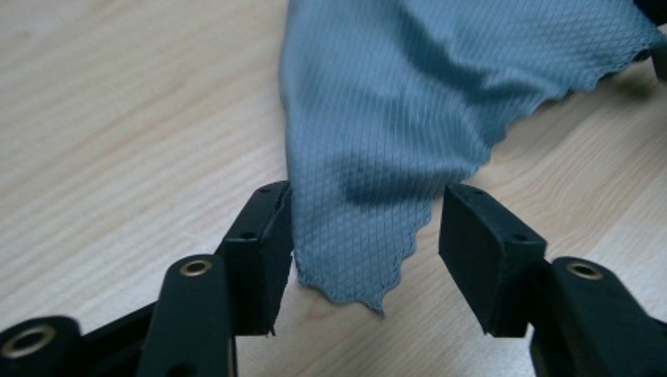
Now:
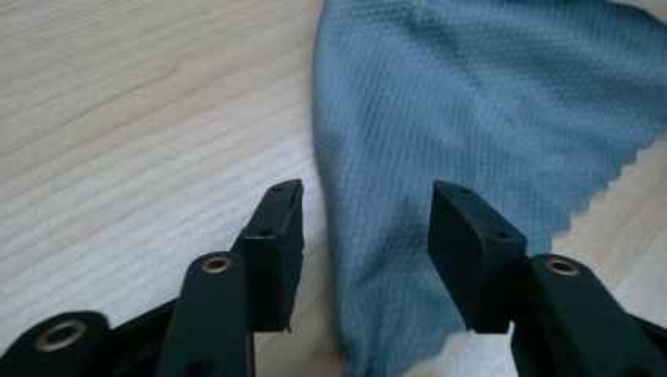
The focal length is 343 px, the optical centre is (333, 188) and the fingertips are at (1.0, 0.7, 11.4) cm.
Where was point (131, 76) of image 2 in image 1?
[147, 92]
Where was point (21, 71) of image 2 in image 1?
[58, 97]
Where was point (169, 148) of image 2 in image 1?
[179, 150]
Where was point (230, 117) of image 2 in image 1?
[230, 119]
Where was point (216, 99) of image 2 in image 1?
[218, 105]
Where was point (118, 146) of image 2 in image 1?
[138, 152]
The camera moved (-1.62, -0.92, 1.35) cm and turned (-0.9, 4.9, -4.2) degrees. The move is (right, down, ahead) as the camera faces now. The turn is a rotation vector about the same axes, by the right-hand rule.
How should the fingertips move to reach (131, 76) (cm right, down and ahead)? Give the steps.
In image 1: (147, 92)
Lens distortion: small
With the camera's turn undone = (147, 92) rotated by (0.9, -4.9, 4.2) degrees = (114, 66)
Parallax in x = 114 - 131 = -17 px
Pixels from centre = 114 - 333 = -219 px
Depth = (focal length * move right - pixels from centre * move ahead) / parallax = (343 * (-1.62) - (-219) * 1.35) / (-17) = (-555.66 - (-295.65)) / (-17) = -260.01 / (-17) = 15.3 cm
Right of the camera = (x - centre x) * depth / focal length = (131 - 333) * 15.3 / 343 = -9.0 cm
Down from the camera = (y - centre y) * depth / focal length = (76 - 188) * 15.3 / 343 = -5.0 cm
Offset = (right, down, depth) - fingertips = (-9.0, -5.0, 15.3) - (1.0, 0.7, 11.4) = (-10.0, -5.7, 3.9) cm
Between the fingers? no
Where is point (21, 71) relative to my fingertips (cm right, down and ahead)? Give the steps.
In image 1: (58, 97)
Lens distortion: small
With the camera's turn undone = (58, 97) rotated by (0.9, -4.9, 4.2) degrees = (13, 61)
Parallax in y = 61 - 71 = -10 px
Pixels from centre = 61 - 188 = -127 px
Depth = (focal length * move down - pixels from centre * move ahead) / parallax = (343 * (-0.92) - (-127) * 1.35) / (-10) = (-315.56 - (-171.45)) / (-10) = -144.11 / (-10) = 14.4 cm
Right of the camera = (x - centre x) * depth / focal length = (21 - 333) * 14.4 / 343 = -13.1 cm
Down from the camera = (y - centre y) * depth / focal length = (71 - 188) * 14.4 / 343 = -4.9 cm
Offset = (right, down, depth) - fingertips = (-13.1, -4.9, 14.4) - (1.0, 0.7, 11.4) = (-14.1, -5.6, 3.0) cm
Between the fingers? no
